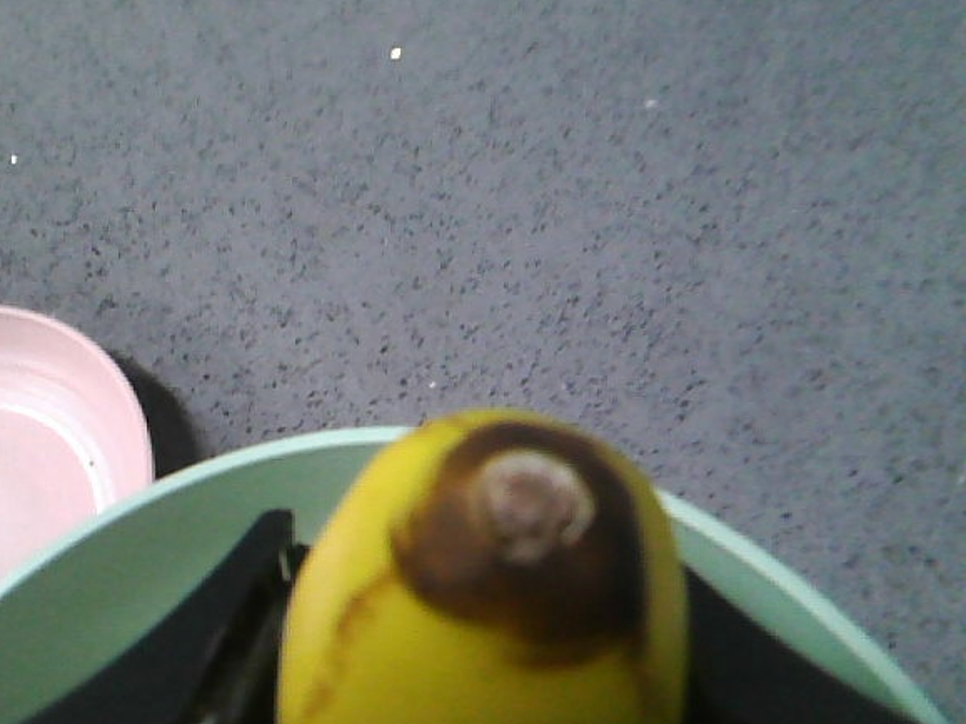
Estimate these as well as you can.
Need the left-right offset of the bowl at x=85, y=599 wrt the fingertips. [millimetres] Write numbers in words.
seventy-two millimetres to the left
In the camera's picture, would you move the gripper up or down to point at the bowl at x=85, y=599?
down
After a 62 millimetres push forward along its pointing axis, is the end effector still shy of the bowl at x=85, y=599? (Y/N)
N
